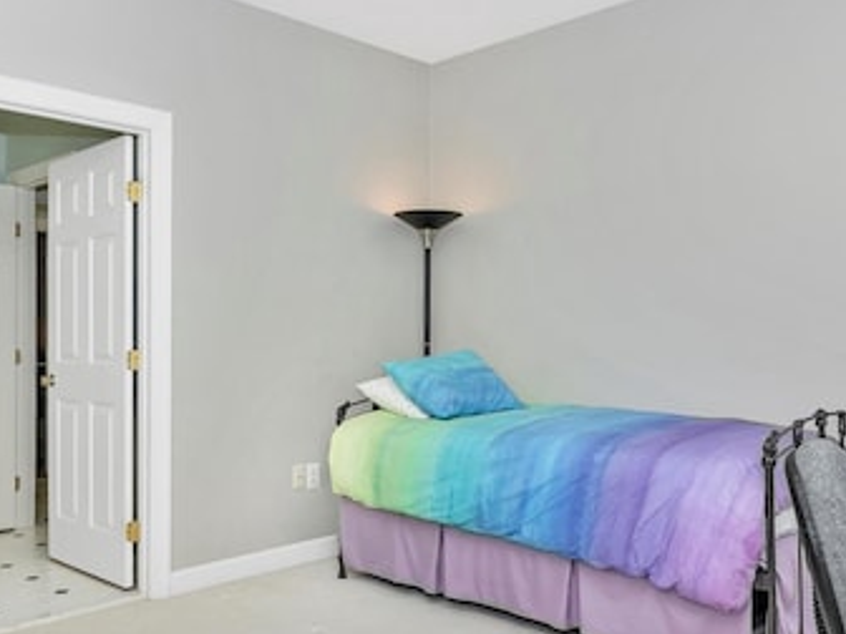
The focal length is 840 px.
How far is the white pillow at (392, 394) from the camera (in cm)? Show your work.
Edge pixels: (356, 385), (429, 418)
Physical size ≈ 39.1 cm
Apparent size = √((429 - 356)² + (418 - 385)²) = 80 px
Depth = focal length × physical size / apparent size = 840 × 39.1 / 80 = 410.6 cm
